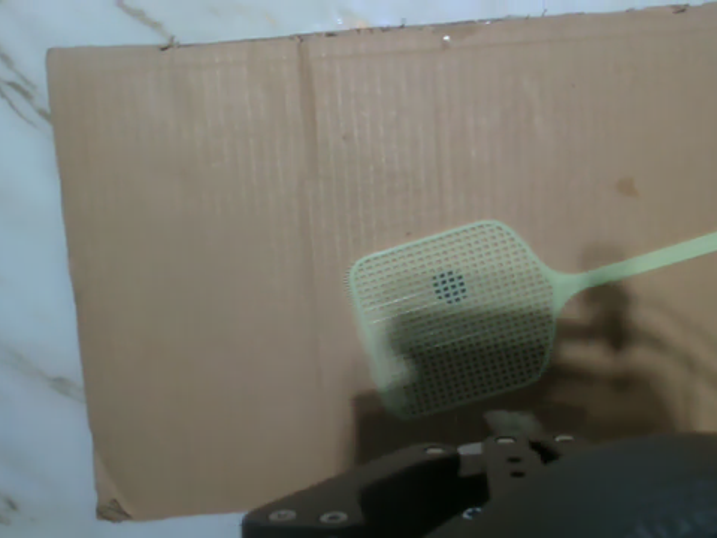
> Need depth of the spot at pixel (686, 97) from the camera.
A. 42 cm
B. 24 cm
B
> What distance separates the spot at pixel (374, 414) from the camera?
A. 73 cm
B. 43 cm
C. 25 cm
C
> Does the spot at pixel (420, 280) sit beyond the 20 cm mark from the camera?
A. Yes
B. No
A
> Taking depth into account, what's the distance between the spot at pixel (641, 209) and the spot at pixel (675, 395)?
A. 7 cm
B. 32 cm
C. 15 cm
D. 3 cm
A
